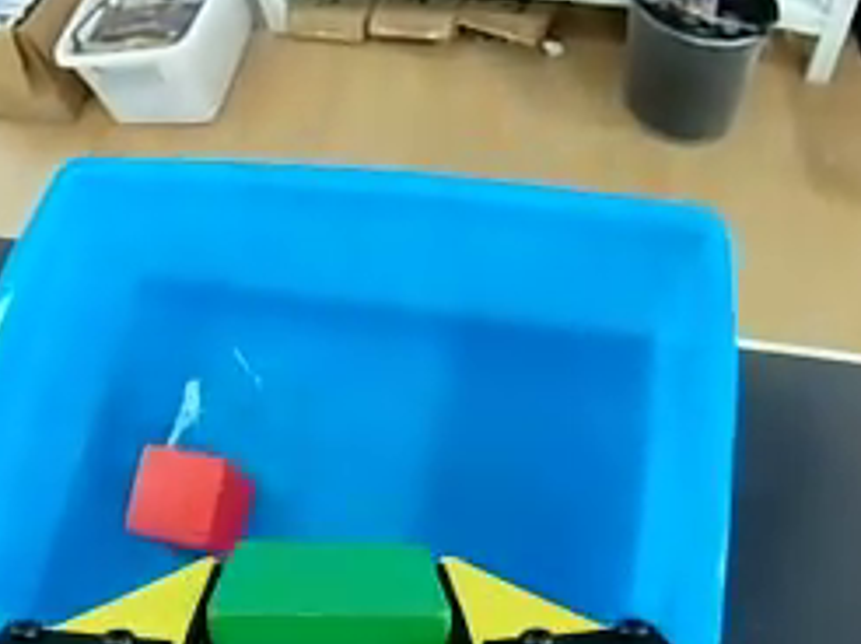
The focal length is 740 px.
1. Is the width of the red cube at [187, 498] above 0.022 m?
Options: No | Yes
Yes
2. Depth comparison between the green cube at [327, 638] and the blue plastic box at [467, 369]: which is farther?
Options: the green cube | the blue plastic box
the blue plastic box
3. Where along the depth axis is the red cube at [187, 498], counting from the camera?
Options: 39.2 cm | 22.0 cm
22.0 cm
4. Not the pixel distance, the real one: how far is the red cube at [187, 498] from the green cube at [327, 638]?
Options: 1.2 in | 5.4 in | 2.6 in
5.4 in
